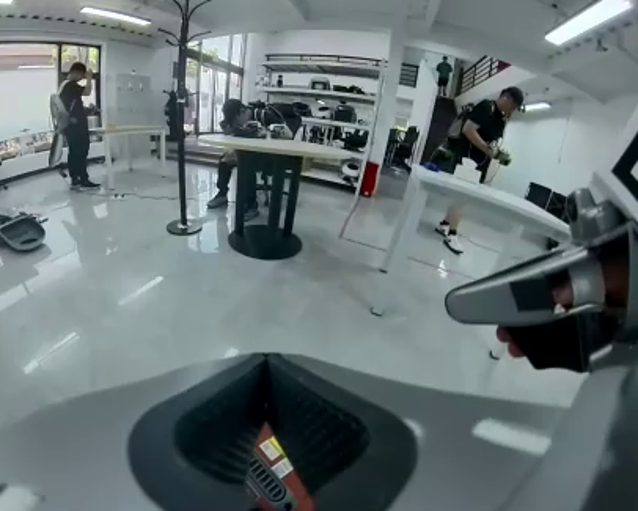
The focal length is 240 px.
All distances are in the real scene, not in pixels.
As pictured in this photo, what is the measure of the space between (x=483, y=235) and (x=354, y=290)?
2.59 m

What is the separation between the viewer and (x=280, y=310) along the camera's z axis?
112.4 centimetres

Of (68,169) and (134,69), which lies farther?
(134,69)

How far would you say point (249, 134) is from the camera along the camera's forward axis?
1.41 meters

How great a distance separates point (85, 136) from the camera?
1.75 meters

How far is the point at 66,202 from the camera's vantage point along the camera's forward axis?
156.2 cm

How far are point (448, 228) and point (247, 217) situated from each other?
2161mm

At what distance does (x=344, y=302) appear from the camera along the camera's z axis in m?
1.29

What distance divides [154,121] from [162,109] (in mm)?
357

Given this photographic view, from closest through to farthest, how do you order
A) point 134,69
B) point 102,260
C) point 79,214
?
point 102,260 → point 79,214 → point 134,69

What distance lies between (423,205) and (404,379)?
0.71 metres

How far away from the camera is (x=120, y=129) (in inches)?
72.94

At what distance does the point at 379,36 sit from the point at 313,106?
381.1 cm

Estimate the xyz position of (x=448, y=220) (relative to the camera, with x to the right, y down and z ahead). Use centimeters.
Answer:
(145.8, -37.2, 258.4)

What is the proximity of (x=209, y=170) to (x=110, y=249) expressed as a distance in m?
2.58

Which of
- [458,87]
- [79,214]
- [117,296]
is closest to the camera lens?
[117,296]

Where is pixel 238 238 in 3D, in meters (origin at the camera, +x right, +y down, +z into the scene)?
(-0.576, -0.124, 1.626)

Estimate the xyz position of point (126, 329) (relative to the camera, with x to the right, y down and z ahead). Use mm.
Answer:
(-792, 327, 770)

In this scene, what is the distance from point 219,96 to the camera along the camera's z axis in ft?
15.42

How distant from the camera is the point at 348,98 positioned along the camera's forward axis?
2.93 meters

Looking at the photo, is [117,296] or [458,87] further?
[458,87]

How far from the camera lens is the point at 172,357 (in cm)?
74.7

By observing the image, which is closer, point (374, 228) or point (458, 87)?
point (374, 228)
